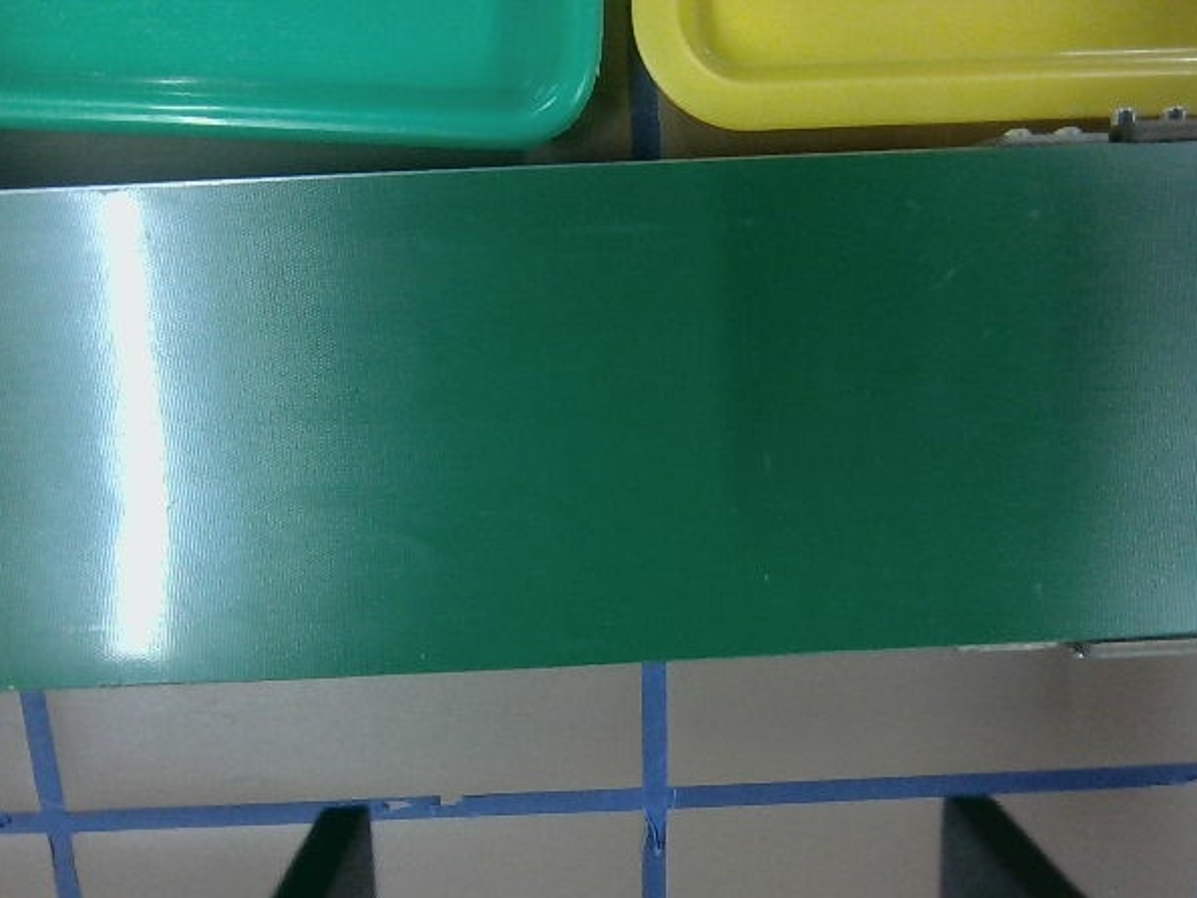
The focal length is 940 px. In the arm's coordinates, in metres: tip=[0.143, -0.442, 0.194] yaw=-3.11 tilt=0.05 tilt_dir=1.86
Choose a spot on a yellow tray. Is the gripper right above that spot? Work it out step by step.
Yellow tray: pixel (749, 65)
Spot straight below the gripper: (615, 601)
Error right in the image ≈ 0.050 m
Error up in the image ≈ 0.169 m
Image right, in the arm's axes = (cos(yaw), sin(yaw)) = (cos(-3.11), sin(-3.11)) = (-1.000, -0.032)
Image up, in the arm's axes = (-sin(yaw), cos(yaw)) = (0.032, -1.000)
Move = error right · image right + error up · image up = 0.050 · (-1.000, -0.032) + 0.169 · (0.032, -1.000) = (-0.045, -0.171) m
Goal = tip + move = (0.143, -0.442) + (-0.045, -0.171) = (0.098, -0.613) m
Distance to move = √((-0.045)² + (-0.171)²) = 0.177 m
Lined up (within 0.02 m)? 0.177 ≥ 0.02, so no
